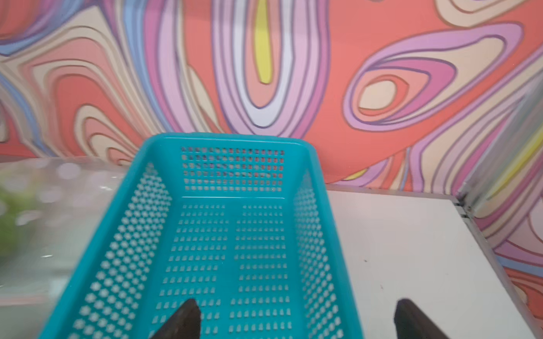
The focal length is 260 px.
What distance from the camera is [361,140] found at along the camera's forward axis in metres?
0.484

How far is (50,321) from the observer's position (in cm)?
23.7

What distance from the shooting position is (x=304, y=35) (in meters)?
0.387

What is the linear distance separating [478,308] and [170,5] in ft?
1.988

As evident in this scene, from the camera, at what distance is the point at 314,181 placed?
15.04 inches

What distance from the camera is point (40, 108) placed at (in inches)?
19.32

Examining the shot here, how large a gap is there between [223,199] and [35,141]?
37.0cm

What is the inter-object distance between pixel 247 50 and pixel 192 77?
0.338ft

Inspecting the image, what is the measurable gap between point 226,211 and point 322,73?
10.61 inches

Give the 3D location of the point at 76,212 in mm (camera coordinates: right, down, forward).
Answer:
(-264, 54, 386)

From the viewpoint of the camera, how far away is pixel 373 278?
0.384 m

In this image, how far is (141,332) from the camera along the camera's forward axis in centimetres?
32.0

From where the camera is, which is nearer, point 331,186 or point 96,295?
point 96,295

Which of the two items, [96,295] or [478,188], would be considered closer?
[96,295]

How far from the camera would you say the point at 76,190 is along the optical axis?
0.402 metres

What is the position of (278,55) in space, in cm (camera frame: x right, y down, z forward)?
(1.4, -16.8, 40.8)

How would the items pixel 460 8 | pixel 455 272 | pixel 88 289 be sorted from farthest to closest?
1. pixel 455 272
2. pixel 460 8
3. pixel 88 289

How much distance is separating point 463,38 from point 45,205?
0.631m

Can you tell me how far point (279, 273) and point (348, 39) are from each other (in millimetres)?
342

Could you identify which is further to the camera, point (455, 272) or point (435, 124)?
point (435, 124)

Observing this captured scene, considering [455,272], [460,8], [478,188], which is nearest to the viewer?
[460,8]

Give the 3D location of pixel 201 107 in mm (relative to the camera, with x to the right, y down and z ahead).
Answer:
(-120, -102, 471)

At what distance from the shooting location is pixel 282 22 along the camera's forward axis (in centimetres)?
37.9
